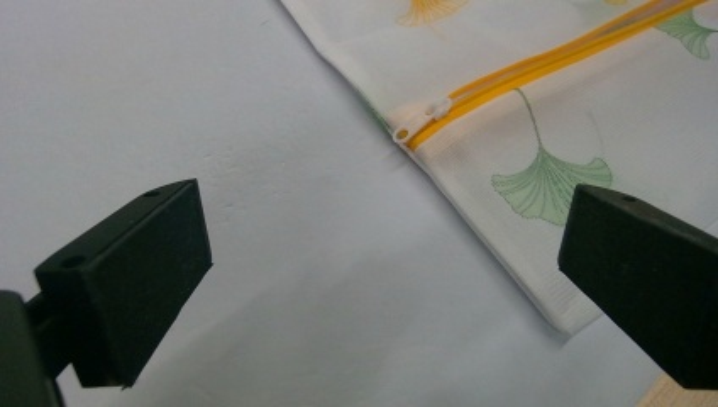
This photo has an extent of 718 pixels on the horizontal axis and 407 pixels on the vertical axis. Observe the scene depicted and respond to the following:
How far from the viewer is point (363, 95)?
0.575 feet

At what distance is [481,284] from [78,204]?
0.155 metres

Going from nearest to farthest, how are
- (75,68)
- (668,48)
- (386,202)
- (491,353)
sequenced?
(491,353), (386,202), (75,68), (668,48)

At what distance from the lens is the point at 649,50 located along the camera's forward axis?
7.98 inches

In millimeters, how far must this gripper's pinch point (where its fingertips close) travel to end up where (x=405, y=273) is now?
34

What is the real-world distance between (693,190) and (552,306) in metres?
0.092

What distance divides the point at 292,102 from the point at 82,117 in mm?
93

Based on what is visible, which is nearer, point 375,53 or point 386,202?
point 386,202

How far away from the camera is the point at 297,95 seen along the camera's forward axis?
173mm

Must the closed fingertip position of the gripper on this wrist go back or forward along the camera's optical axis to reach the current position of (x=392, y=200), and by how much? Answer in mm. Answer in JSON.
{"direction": "forward", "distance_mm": 38}

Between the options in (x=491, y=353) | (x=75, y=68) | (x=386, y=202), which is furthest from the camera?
(x=75, y=68)

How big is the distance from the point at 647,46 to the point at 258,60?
0.213 m

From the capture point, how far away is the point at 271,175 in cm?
15.2

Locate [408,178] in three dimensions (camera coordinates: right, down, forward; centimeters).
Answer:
(2.1, -1.0, 15.5)

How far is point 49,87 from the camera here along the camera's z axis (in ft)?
0.556

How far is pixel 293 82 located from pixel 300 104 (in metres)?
0.015

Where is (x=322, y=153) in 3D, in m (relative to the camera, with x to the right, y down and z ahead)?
(-0.016, -0.022, 0.159)

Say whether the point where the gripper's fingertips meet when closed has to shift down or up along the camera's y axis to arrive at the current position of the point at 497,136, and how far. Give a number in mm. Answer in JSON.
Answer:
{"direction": "up", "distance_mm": 33}

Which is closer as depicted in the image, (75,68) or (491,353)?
(491,353)

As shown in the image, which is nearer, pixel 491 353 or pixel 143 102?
pixel 491 353

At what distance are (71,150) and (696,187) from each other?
26.9 cm

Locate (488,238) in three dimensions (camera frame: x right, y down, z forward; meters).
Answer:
(0.051, 0.013, 0.144)

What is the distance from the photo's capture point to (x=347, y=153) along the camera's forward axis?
159mm

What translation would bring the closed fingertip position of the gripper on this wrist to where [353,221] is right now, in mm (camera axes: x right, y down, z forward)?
(-12, 5, 33)

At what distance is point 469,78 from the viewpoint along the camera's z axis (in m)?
0.184

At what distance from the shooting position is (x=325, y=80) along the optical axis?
0.179 metres

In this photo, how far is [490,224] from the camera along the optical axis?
0.146 metres
